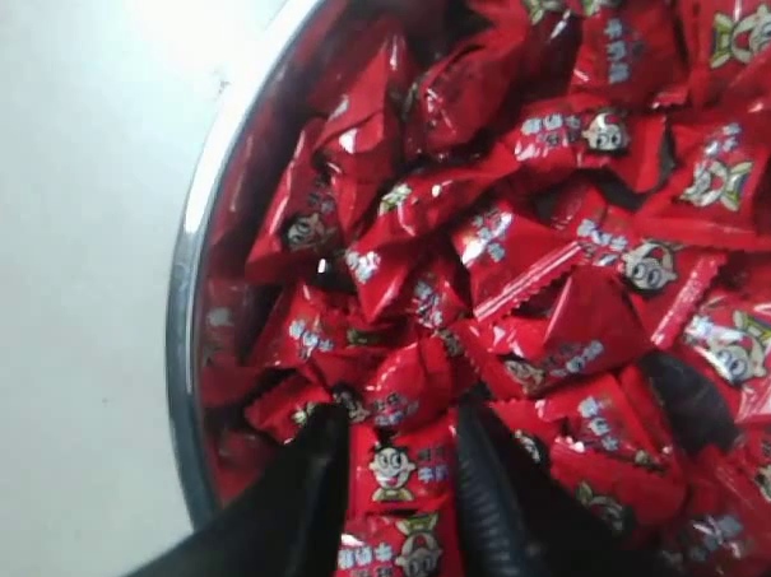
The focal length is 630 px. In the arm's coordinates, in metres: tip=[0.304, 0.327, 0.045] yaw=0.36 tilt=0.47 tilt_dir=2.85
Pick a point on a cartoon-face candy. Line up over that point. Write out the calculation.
Cartoon-face candy: pixel (741, 38)
Spot straight below the gripper: (470, 387)
Offset right in the image ≈ 0.058 m
Offset up in the image ≈ 0.082 m
Image right, in the arm's axes = (cos(yaw), sin(yaw)) = (cos(0.36), sin(0.36)) = (0.936, 0.352)
Image up, in the arm's axes = (-sin(yaw), cos(yaw)) = (-0.352, 0.936)
Move = offset right * image right + offset up * image up = 0.058 * (0.936, 0.352) + 0.082 * (-0.352, 0.936) = (0.025, 0.097) m
Goal = tip + move = (0.304, 0.327) + (0.025, 0.097) = (0.329, 0.424) m
Length of the move = sqrt(0.025^2 + 0.097^2) = 0.100 m
Lined up to begin with (within 0.02 m)? 0.100 >= 0.02, so no
